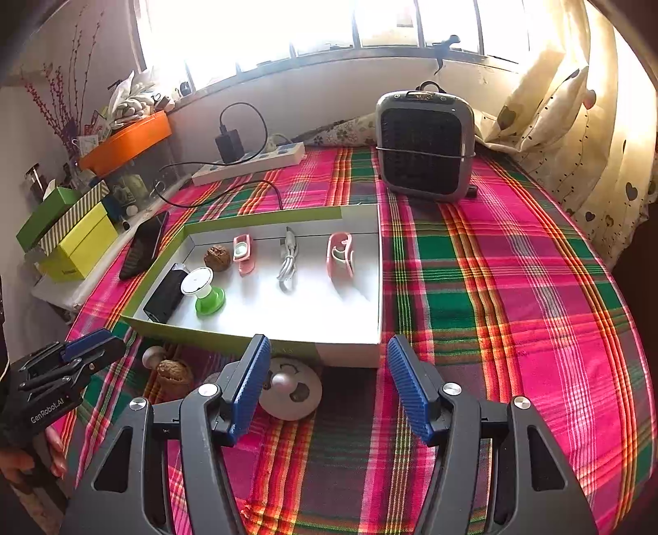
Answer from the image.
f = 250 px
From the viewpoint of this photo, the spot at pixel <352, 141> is 18.1 in away.
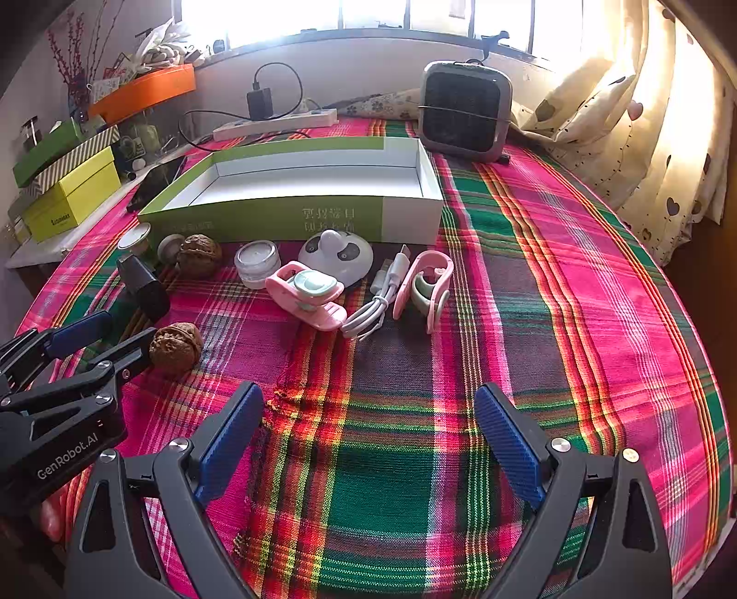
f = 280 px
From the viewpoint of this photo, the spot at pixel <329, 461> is 3.9 in away.
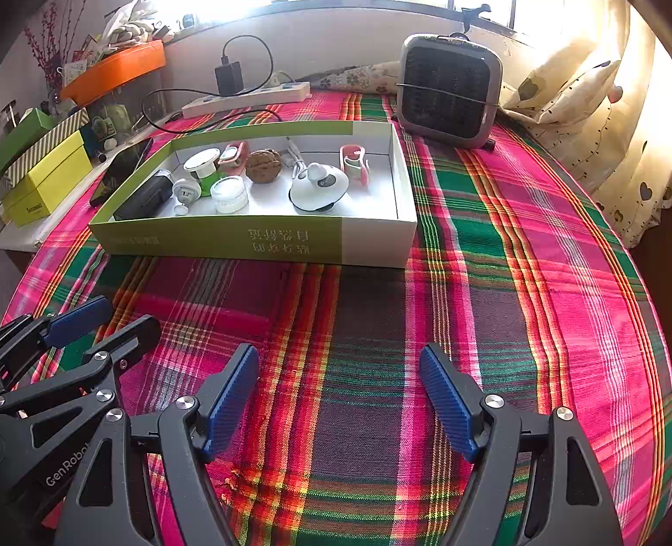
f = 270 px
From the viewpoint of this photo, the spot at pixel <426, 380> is 3.9 in away.
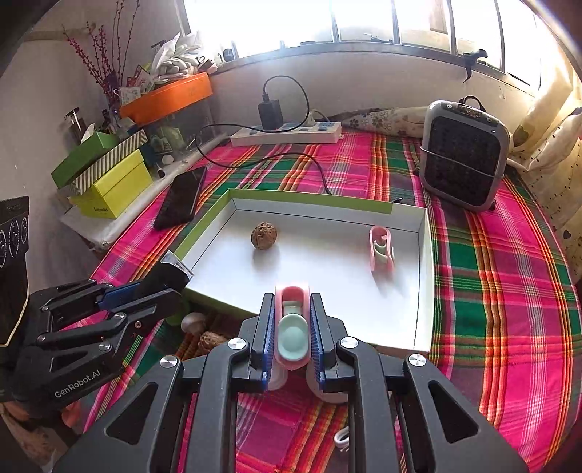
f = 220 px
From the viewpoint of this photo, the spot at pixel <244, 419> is 5.1 in away.
